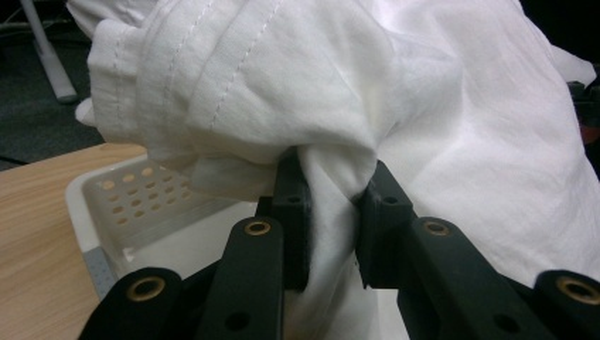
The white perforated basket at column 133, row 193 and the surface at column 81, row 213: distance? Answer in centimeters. 5.3 cm
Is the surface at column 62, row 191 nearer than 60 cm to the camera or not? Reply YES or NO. YES
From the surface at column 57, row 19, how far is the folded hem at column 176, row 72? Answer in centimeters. 209.7 cm
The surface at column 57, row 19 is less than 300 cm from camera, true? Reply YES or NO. YES
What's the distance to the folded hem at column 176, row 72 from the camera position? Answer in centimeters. 8.6 cm
